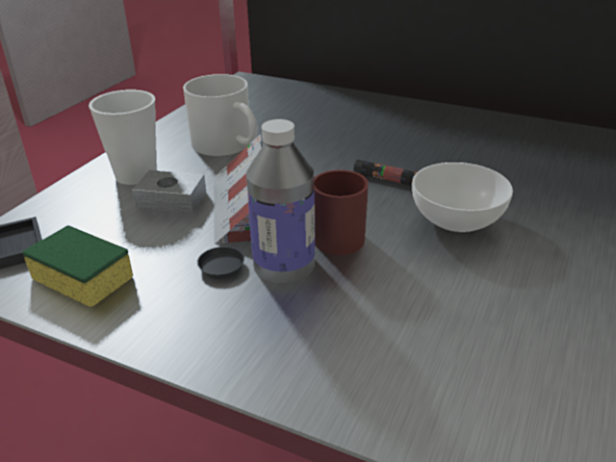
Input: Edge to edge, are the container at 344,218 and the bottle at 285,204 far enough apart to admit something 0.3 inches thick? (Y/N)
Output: Y
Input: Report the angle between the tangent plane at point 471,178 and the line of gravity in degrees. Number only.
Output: 19
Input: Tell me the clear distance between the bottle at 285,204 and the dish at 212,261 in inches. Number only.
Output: 0.3
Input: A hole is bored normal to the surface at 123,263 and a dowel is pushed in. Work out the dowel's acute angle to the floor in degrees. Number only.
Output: 1
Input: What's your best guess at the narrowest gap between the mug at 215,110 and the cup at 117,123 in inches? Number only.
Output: 2.3
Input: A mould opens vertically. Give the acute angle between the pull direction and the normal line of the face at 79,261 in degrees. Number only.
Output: 0
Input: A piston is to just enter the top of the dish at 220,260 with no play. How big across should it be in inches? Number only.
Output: 1.9
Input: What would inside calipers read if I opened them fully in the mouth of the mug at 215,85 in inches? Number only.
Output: 3.4
